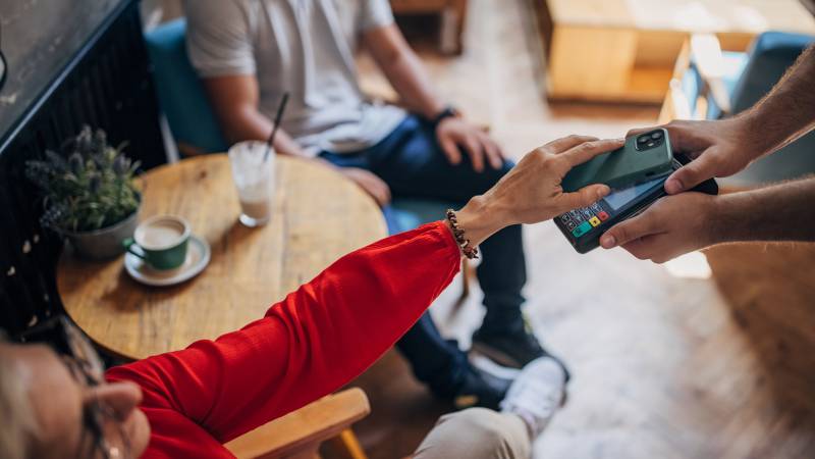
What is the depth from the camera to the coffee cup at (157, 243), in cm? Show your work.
Opposite edges: (124, 244), (188, 243)
Real size across the line of sight: about 11.4 cm
Apparent size = sqrt((188 - 124)^2 + (244 - 243)^2) = 64 px
Focal length: about 680 px
Distance from the camera = focal length * real size / apparent size = 680 * 11.4 / 64 = 121.1 cm
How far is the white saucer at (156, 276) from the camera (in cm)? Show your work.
Opposite edges: (126, 272), (211, 251)
Real size across the line of sight: about 15.8 cm
Apparent size = sqrt((211 - 126)^2 + (272 - 251)^2) = 88 px
Distance from the camera = focal length * real size / apparent size = 680 * 15.8 / 88 = 122.1 cm
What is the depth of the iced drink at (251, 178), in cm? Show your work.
Opposite edges: (249, 141), (264, 225)
Real size across the line of sight: about 16.7 cm
Apparent size = sqrt((264 - 249)^2 + (225 - 141)^2) = 85 px
Distance from the camera = focal length * real size / apparent size = 680 * 16.7 / 85 = 133.6 cm
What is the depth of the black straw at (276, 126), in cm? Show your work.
Opposite edges: (287, 92), (264, 160)
Real size across the line of sight: about 14.3 cm
Apparent size = sqrt((287 - 264)^2 + (160 - 92)^2) = 72 px
Distance from the camera = focal length * real size / apparent size = 680 * 14.3 / 72 = 135.1 cm
